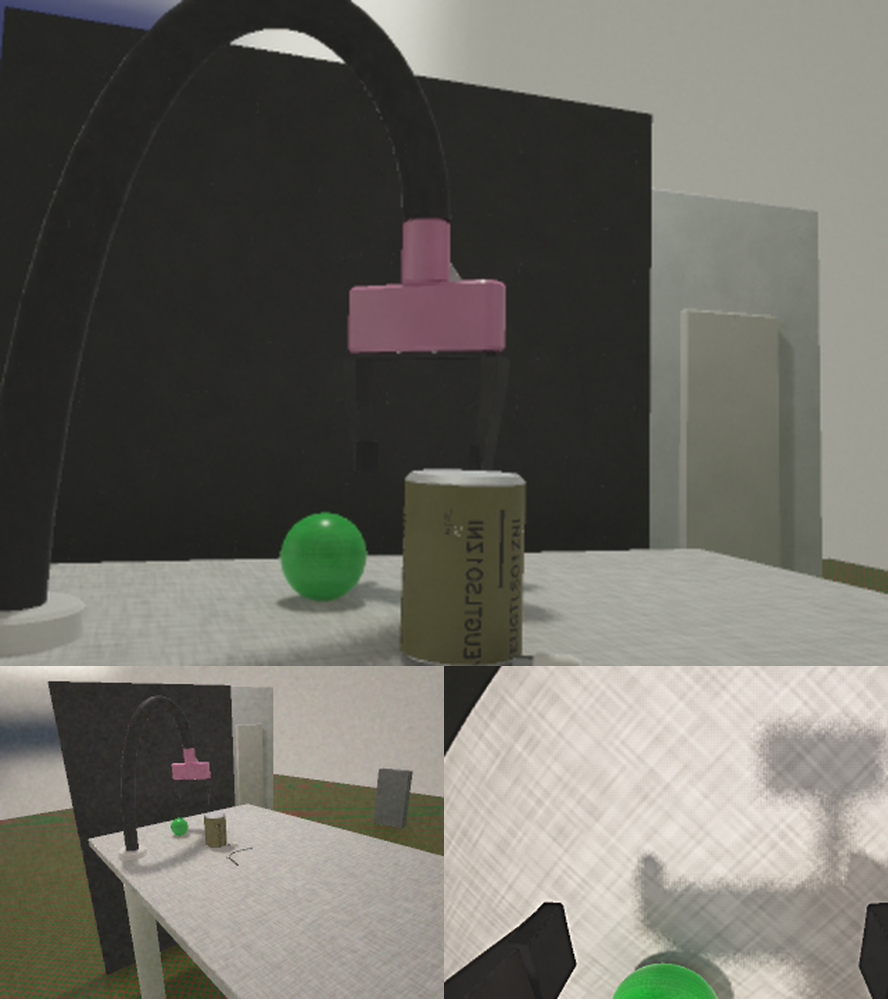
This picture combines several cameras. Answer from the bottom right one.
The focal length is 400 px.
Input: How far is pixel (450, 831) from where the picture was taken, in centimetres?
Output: Its depth is about 24.8 centimetres.
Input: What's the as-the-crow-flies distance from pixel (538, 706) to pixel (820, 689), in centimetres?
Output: That's roughly 15.5 centimetres.
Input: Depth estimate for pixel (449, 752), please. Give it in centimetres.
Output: It's about 23.2 centimetres away.
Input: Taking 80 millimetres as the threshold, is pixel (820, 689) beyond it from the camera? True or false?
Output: true
